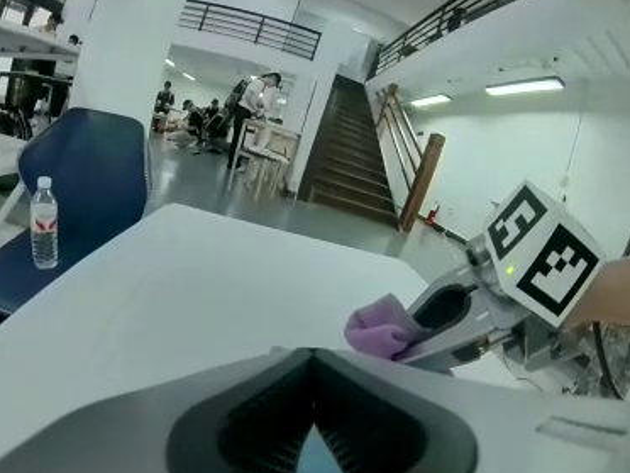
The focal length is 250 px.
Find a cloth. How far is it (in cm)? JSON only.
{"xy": [383, 331], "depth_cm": 21.6}
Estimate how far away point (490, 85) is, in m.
2.615
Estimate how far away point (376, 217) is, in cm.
300.0
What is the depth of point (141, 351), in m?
0.189
